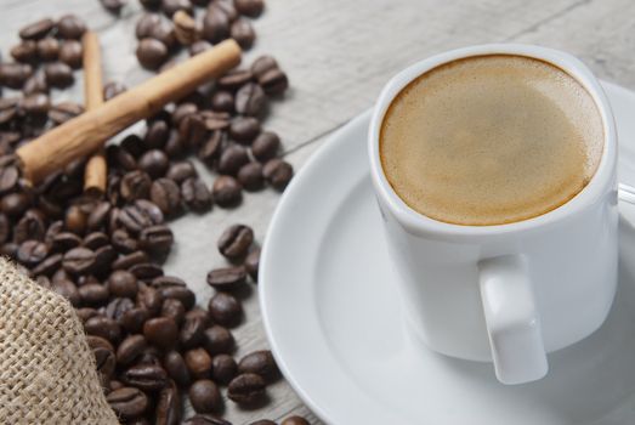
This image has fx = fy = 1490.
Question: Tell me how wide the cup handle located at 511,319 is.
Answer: 12 millimeters

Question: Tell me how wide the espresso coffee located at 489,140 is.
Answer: 54 millimeters

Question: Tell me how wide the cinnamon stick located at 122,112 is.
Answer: 10 millimeters

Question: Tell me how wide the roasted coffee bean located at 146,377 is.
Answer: 7 millimeters

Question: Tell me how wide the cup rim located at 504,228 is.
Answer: 58 millimeters

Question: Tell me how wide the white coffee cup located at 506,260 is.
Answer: 53 millimeters

